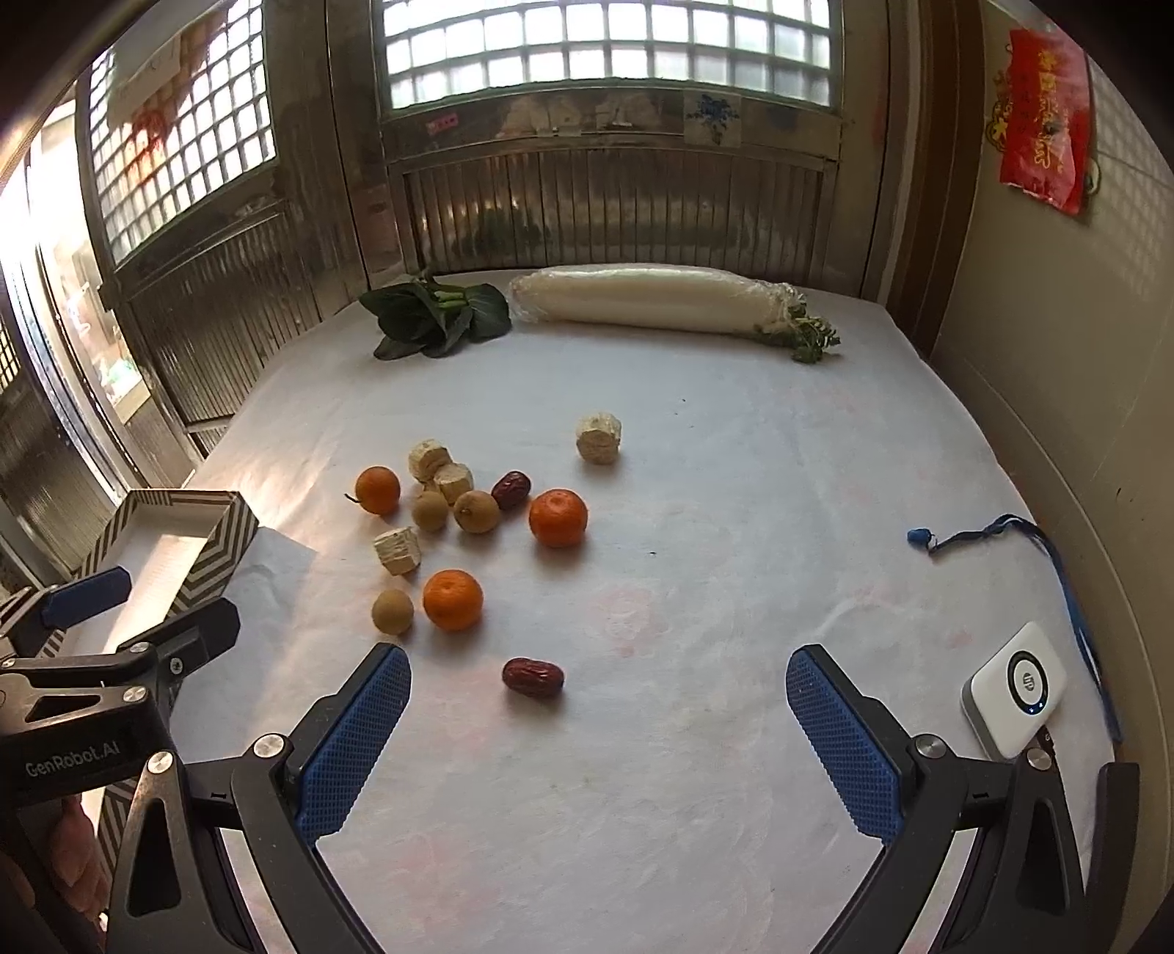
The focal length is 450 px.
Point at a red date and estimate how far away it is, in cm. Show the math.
Location: (534, 677)
Endpoints: (502, 672), (564, 686)
Span in pixels = sqrt((564 - 502)^2 + (686 - 672)^2) = 64 px
True span: about 2.9 cm
Depth = focal length * true span / span in pixels = 450 * 2.9 / 64 = 20.4 cm
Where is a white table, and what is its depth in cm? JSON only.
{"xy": [734, 456], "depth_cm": 31.0}
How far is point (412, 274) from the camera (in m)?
0.59
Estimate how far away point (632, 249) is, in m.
0.57
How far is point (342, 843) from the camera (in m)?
0.15
